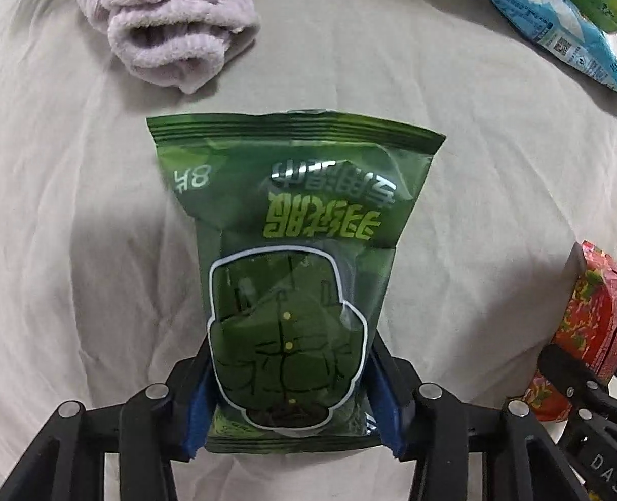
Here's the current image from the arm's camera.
Seen from the camera, the spot at pixel (544, 308) lies further off than the spot at pixel (338, 446) by about 0.8 inches.
From where the picture was taken, the spot at pixel (105, 227) is about 3.9 inches away.
Along the camera's viewing axis, the spot at pixel (421, 72) is 3.7 inches out.
From the lens, the spot at pixel (65, 214) is about 3.8 inches away.
distance from the spot at pixel (105, 227) to the spot at pixel (544, 308) is roughly 7.7 inches
Measured from the camera, the spot at pixel (34, 258) is 3.9 inches away.
